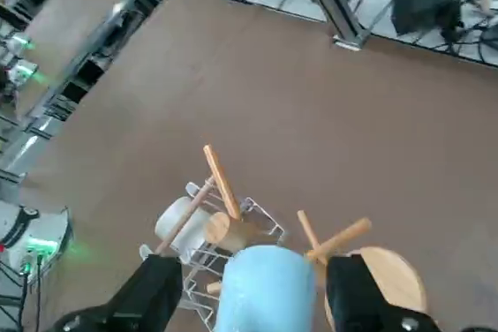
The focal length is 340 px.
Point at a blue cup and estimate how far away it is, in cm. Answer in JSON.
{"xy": [265, 305], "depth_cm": 21.9}
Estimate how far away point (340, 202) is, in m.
0.601
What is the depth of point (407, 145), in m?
0.579
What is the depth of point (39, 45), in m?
2.914
